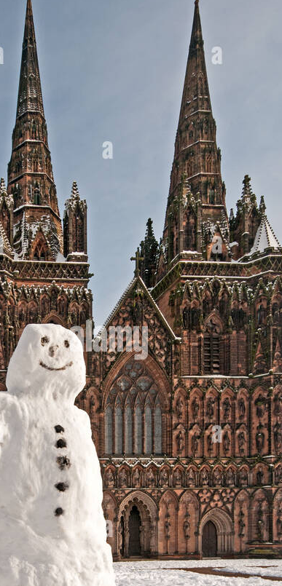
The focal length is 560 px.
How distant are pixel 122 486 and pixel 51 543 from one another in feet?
79.8

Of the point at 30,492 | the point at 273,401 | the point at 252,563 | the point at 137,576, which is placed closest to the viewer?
the point at 30,492

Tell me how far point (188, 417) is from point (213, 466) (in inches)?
117

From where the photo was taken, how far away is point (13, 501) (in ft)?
17.4

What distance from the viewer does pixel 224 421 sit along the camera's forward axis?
3053 centimetres

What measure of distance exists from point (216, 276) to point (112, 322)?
21.6ft

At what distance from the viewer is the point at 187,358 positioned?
31392 mm

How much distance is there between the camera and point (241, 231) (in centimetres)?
3485

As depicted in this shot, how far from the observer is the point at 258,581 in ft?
47.2

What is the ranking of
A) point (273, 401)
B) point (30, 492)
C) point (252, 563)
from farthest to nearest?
1. point (273, 401)
2. point (252, 563)
3. point (30, 492)

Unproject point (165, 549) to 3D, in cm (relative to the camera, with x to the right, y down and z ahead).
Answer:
(134, 1341, 2788)

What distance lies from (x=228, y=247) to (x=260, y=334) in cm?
600

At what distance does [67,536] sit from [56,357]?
194cm

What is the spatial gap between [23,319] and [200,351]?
10.0m

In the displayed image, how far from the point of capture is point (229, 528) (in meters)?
29.0

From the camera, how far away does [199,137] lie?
39.5 m

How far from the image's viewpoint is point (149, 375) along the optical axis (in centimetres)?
3088

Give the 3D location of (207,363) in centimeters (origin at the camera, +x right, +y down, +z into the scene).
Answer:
(377, 405, 3192)

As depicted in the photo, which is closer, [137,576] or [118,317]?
[137,576]

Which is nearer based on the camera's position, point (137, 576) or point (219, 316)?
point (137, 576)

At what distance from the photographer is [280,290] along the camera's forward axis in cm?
3197

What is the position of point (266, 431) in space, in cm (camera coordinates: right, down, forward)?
(684, 755, 3022)
